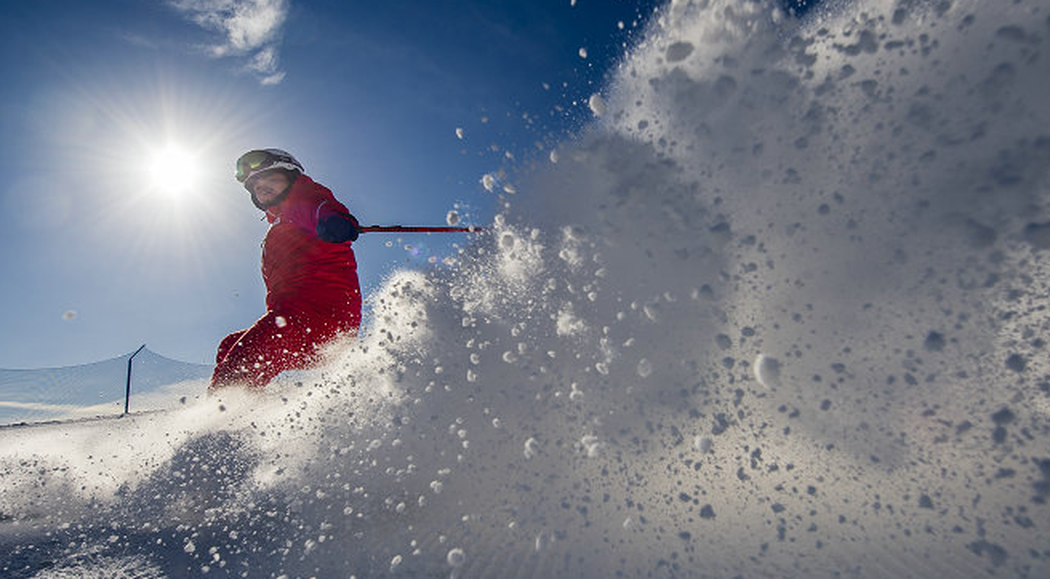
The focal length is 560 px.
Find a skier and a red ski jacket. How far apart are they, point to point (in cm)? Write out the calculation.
Skier: at (295, 274), depth ≈ 236.9 cm
Red ski jacket: at (311, 258), depth ≈ 240.4 cm
Gap across the image ≈ 8.9 cm
Depth gap = 240.4 − 236.9 = 3.5 cm
Distance = √(gap across the image² + depth gap²) = √(8.9² + 3.5²) = 9.6 cm
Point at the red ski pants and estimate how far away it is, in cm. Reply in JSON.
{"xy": [271, 349], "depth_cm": 208.4}
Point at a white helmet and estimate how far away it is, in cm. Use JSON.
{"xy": [264, 162], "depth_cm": 258.1}
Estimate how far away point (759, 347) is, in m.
1.133
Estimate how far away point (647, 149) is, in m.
1.315
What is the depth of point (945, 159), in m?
1.053
